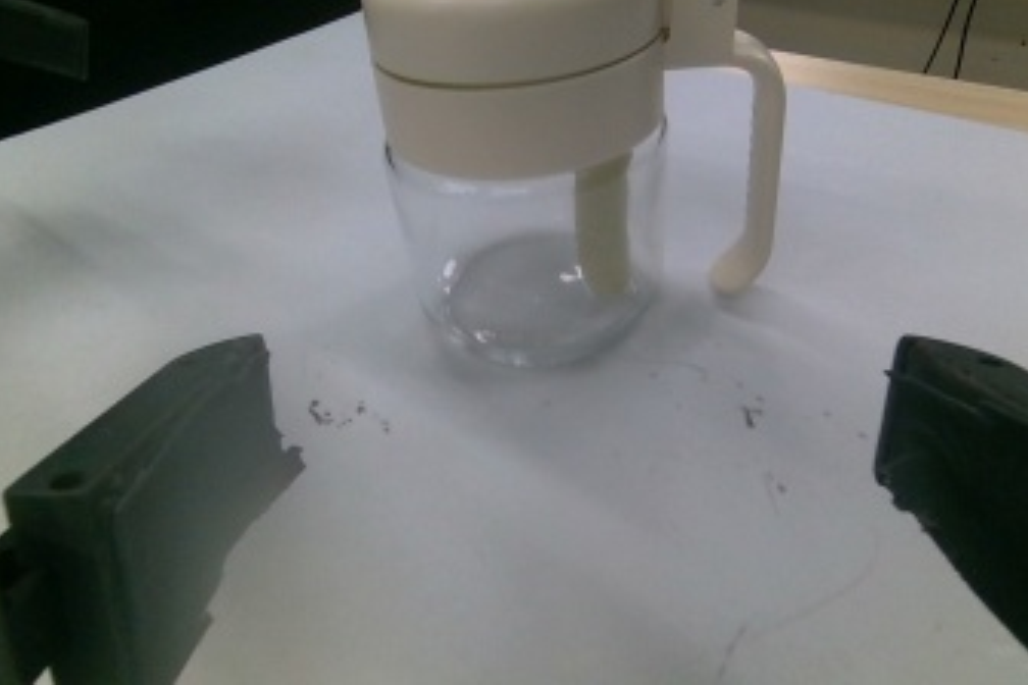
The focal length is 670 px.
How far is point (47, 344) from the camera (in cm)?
24.8
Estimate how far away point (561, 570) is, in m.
0.159
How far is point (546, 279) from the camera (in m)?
0.190
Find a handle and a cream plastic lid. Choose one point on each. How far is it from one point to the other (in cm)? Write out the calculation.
Handle: at (702, 4), depth ≈ 16.3 cm
Cream plastic lid: at (484, 19), depth ≈ 14.4 cm
Difference in the image plane ≈ 5.4 cm
Depth difference = 16.3 − 14.4 = 1.9 cm
Total distance = √(difference in the image plane² + depth difference²) = √(5.4² + 1.9²) = 5.7 cm
